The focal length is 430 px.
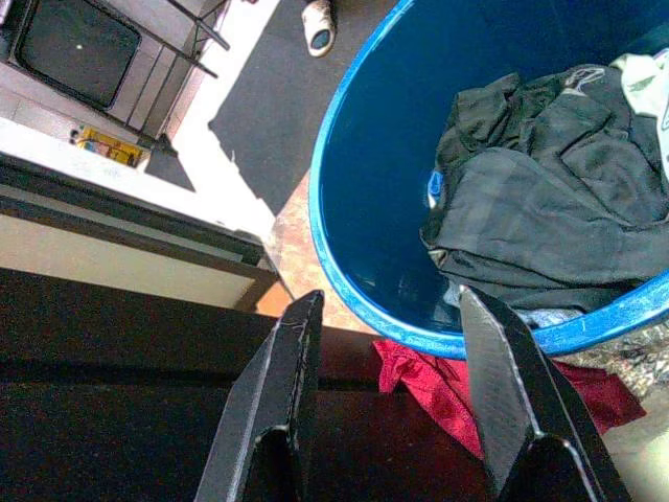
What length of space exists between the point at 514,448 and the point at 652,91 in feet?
1.17

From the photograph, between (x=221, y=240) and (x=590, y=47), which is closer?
(x=590, y=47)

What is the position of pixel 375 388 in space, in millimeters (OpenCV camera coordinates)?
(38, 150, 466)

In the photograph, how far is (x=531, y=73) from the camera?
0.40 metres

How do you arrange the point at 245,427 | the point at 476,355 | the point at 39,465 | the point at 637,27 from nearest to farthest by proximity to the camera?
the point at 245,427, the point at 476,355, the point at 39,465, the point at 637,27

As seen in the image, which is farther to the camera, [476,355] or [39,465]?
[39,465]

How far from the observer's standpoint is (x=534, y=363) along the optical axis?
7.9cm

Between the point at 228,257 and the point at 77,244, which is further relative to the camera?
the point at 228,257

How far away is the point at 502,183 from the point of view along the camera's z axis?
351mm

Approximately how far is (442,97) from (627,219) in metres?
0.20

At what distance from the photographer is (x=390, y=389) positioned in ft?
1.51

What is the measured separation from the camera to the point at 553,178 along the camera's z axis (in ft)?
1.09

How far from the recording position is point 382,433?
381 millimetres

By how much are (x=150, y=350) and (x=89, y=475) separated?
117mm

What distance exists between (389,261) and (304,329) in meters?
0.29

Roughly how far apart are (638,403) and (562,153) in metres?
0.28

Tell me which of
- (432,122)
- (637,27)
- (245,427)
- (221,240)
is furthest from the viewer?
(221,240)

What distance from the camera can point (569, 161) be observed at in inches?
13.73

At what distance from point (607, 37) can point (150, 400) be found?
435mm

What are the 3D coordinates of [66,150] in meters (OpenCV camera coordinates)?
(-0.678, -0.248, 1.055)

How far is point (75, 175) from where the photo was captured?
972 millimetres

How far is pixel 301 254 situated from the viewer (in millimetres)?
1129

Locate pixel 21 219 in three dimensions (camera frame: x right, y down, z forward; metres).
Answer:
(-0.629, -0.061, 0.840)
